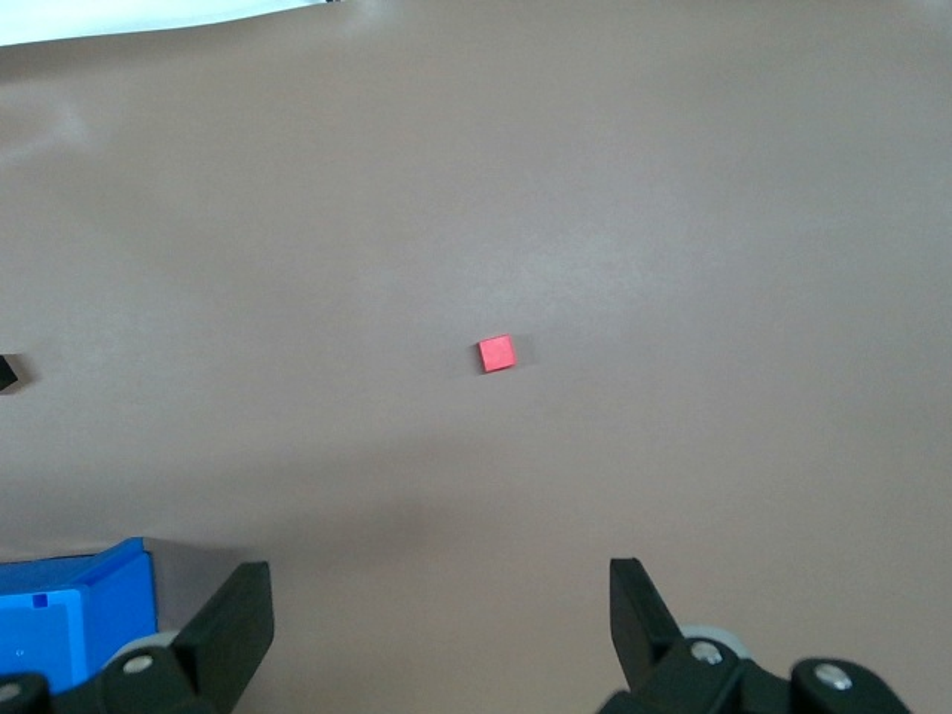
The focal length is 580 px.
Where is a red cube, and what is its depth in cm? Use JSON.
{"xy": [496, 353], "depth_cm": 65.8}
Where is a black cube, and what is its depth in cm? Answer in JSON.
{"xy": [8, 372], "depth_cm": 66.5}
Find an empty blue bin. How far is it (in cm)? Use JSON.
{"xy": [75, 610], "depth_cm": 51.9}
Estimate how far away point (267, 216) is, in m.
0.665
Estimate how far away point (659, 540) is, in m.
0.675
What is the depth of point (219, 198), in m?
0.664
